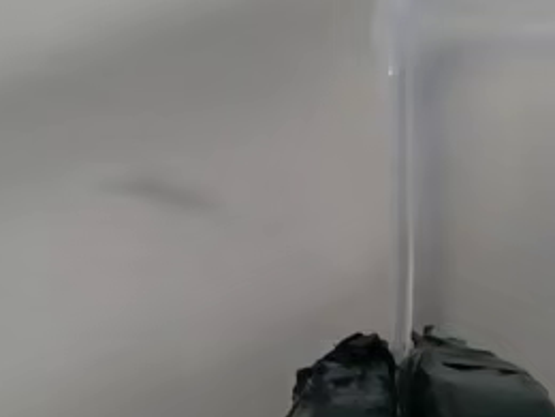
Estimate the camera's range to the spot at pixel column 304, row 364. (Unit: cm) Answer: 10.5cm.
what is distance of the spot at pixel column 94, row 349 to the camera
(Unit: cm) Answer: 10.6cm.
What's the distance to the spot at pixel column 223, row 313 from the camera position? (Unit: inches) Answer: 4.3in.
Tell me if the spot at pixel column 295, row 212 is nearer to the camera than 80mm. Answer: Nope.
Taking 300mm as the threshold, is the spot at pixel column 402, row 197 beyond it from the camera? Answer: Nope.
